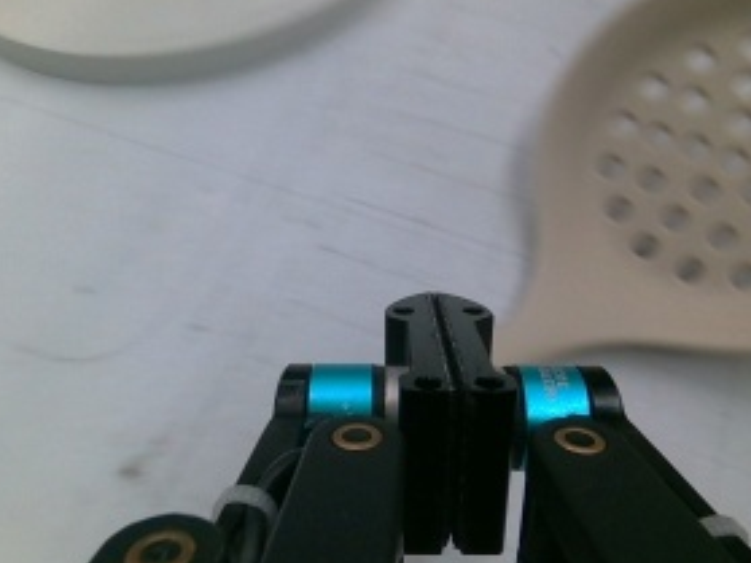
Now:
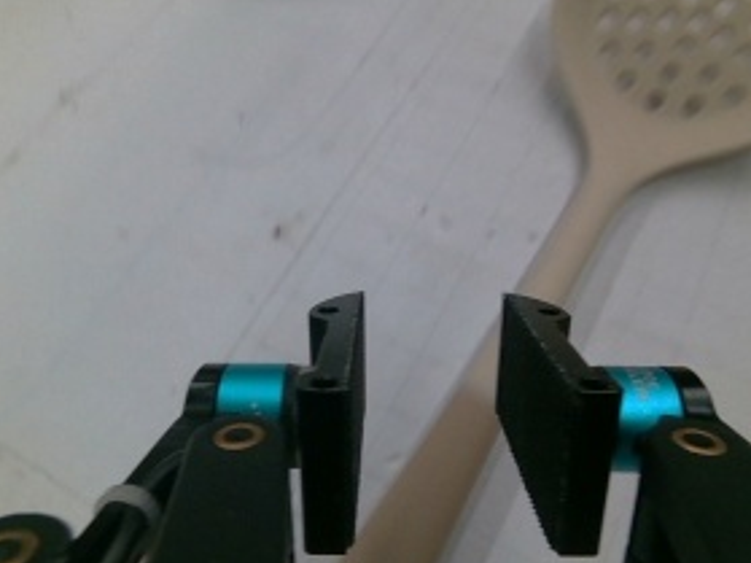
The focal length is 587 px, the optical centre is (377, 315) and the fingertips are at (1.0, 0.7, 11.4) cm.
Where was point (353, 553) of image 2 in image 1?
out of view
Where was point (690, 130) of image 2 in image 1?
[676, 299]
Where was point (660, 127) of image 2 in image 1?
[640, 279]
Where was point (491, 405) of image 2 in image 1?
out of view
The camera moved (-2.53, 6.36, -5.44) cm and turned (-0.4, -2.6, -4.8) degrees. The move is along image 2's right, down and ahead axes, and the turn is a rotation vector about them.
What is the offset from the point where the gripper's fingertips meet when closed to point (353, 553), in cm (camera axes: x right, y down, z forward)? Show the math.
In image 1: out of view, so can't triangulate
Depth ≈ 16.1 cm
Right of the camera = (x − centre x) × depth ÷ focal length = (353 − 377) × 16.1 ÷ 587 = -0.7 cm
Down from the camera = (y − centre y) × depth ÷ focal length = (553 − 315) × 16.1 ÷ 587 = 6.5 cm
Offset = (right, down, depth) − fingertips = (-0.7, 6.5, 16.1) − (1.0, 0.7, 11.4) = (-1.7, 5.8, 4.7) cm
Between the fingers? no
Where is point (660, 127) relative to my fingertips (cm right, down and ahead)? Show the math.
In image 1: (640, 279)
Lens distortion: small
Without the rotation = (640, 279) rotated by (0.4, 2.6, 4.8) degrees = (675, 298)
Parallax in y = 298 − 127 = 171 px
Pixels from centre = 298 − 315 = -17 px
Depth = (focal length × move down − pixels from centre × move ahead) ÷ parallax = (587 × 6.36 − (-17) × (-5.44)) ÷ 171 = (3733.32 − 92.48) ÷ 171 = 3640.84 ÷ 171 = 21.3 cm
Right of the camera ≈ 10.4 cm
Down from the camera ≈ -6.9 cm
Offset = (right, down, depth) − fingertips = (10.4, -6.9, 21.3) − (1.0, 0.7, 11.4) = (9.4, -7.6, 9.9) cm
Between the fingers? no
